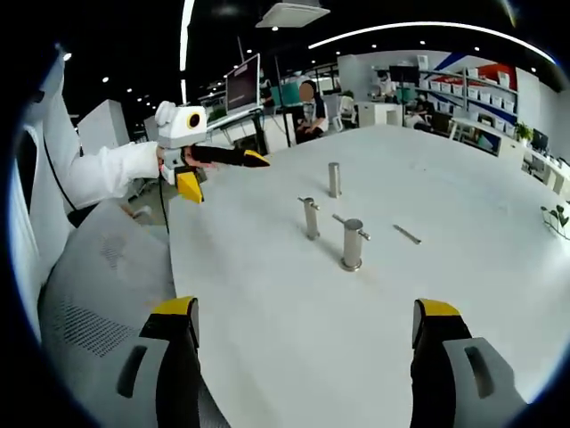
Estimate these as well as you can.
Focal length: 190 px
In terms of depth, which comes first from the camera: the spot at pixel (256,127) or the spot at pixel (337,327)?

The spot at pixel (337,327), by the look of it.

Need depth of the desk @ (294,187) from the camera.

Maybe 41.2 cm.

How far is the spot at pixel (346,305) from me, looking through this camera?

Close to 17.9 cm.

